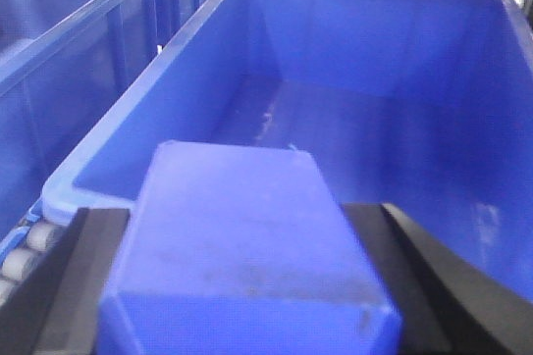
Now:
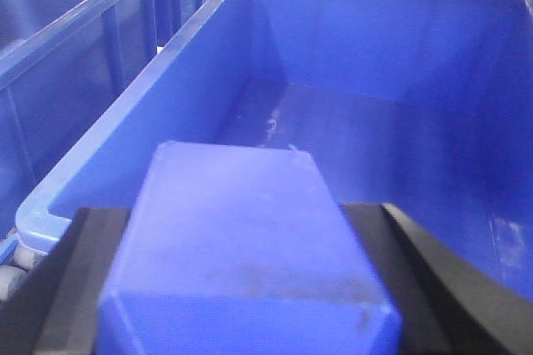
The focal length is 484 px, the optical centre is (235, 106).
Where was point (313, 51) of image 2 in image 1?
[306, 49]
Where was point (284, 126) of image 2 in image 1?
[279, 121]
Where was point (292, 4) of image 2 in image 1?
[286, 4]
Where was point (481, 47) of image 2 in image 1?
[464, 45]
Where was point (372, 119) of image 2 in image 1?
[362, 113]
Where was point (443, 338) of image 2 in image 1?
on the gripper
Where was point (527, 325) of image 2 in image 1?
on the gripper
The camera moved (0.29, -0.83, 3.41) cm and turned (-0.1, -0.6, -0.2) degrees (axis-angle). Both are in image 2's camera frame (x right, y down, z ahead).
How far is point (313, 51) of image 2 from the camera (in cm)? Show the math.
Match in image 1: (306, 49)
Lens distortion: small
With the camera's turn undone = (306, 49) rotated by (0.1, 0.6, 0.2) degrees = (311, 48)
Disparity in y = 48 - 51 = -3 px, too small to triangulate
Depth by eye ≈ 66.2 cm
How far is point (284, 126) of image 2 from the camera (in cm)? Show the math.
Match in image 1: (279, 121)
Lens distortion: small
With the camera's turn undone = (279, 121) rotated by (0.1, 0.6, 0.2) degrees = (284, 120)
Disparity in y = 120 - 126 = -6 px, too small to triangulate
Depth by eye ≈ 61.5 cm
